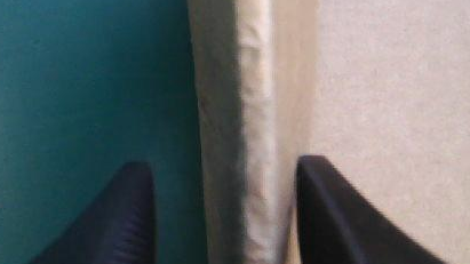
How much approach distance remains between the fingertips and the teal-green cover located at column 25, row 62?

Roughly 0.067 m.

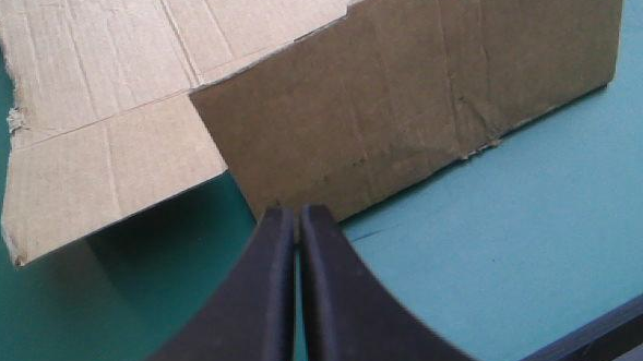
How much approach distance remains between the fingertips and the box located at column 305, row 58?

Roughly 0.075 m.

